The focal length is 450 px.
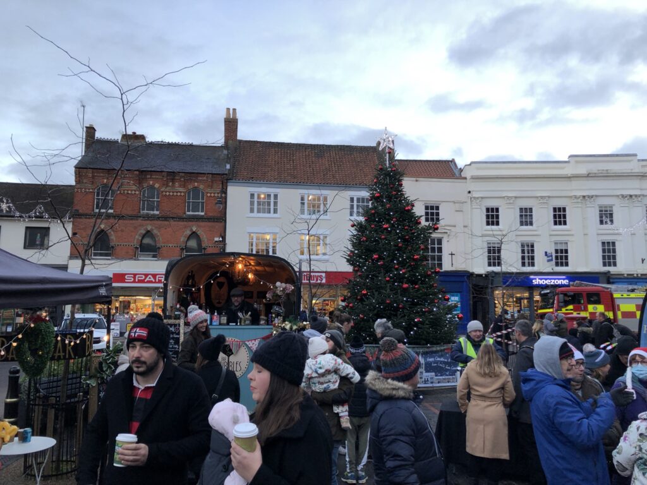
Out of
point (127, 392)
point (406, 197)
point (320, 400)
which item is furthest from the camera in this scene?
point (406, 197)

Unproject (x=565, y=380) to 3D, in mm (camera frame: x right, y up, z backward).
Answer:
(1795, -1023, -3318)

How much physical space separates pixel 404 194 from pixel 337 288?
1552 centimetres

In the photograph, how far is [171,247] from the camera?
94.3ft

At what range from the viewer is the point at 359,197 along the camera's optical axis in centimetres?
3041

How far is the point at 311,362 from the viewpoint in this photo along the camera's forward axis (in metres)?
5.16

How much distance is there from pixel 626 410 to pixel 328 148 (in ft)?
98.9

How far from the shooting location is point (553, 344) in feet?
11.0

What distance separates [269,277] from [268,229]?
587 inches

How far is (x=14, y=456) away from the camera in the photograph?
644 cm

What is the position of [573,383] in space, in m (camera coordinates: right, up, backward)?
(2.06, -1.16, -3.69)

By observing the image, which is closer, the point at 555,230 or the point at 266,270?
the point at 266,270

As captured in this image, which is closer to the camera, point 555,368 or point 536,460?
point 555,368

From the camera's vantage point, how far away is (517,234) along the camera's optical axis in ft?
101

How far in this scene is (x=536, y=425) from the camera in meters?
3.37

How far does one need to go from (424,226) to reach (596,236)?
2367cm

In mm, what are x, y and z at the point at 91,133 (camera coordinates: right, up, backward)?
(-15613, 7348, -30203)

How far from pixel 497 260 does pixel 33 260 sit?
1209 inches

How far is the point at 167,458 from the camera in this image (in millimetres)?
2881

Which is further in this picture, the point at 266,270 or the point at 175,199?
the point at 175,199

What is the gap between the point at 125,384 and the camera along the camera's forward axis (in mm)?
3098

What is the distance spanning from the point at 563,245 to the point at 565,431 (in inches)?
1247

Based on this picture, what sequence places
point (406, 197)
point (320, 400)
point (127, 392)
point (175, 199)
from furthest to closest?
point (175, 199) > point (406, 197) > point (320, 400) > point (127, 392)
